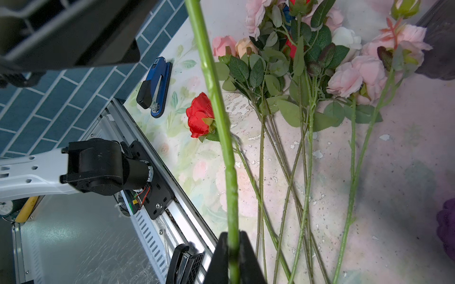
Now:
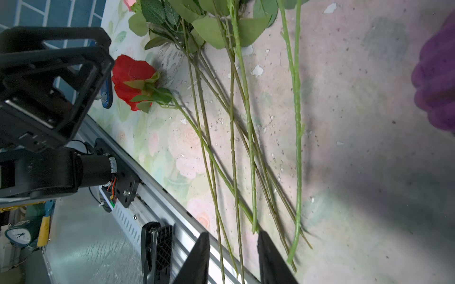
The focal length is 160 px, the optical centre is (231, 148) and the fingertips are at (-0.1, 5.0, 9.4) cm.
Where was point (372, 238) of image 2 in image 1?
out of view
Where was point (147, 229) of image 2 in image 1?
[181, 251]
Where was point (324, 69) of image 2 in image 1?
[372, 177]
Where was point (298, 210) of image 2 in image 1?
[335, 281]
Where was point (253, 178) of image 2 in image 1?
[300, 241]
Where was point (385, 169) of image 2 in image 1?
[406, 270]
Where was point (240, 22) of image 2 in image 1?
[315, 115]
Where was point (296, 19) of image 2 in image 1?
[365, 136]
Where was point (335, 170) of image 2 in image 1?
[368, 257]
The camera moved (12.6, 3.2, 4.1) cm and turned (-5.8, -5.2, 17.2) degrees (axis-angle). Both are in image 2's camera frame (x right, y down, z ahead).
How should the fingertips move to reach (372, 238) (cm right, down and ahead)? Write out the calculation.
Same point in image 1: out of view, so can't triangulate
Depth by eye ~ 15.1 cm
Right of the camera ~ 13.4 cm
Down from the camera ~ 7.9 cm
From the fingertips = (right, down, depth) - fingertips = (13.4, 7.9, 15.1) - (-0.1, 5.0, 9.4) = (13.5, 2.9, 5.7) cm
Between the fingers? no
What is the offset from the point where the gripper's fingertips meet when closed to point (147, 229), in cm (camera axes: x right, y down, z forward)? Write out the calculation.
Same point in image 1: (181, 251)
Lens distortion: small
Without the rotation = (181, 251) rotated by (5.8, 5.2, -17.2) degrees = (226, 235)
Disparity in x = 226 - 147 = 79 px
Pixels from centre = 226 - 231 = -5 px
Depth = (focal length * move right - pixels from centre * move ahead) / disparity = (160 * 12.6 - (-5) * 4.1) / 79 = (2016 - (-20.5)) / 79 = 2036.5 / 79 = 25.8 cm
Right of the camera ~ -13.6 cm
Down from the camera ~ 12.2 cm
From the fingertips = (right, down, depth) - fingertips = (-13.6, 12.2, 25.8) - (-0.1, 5.0, 9.4) = (-13.5, 7.2, 16.4) cm
Between the fingers? no
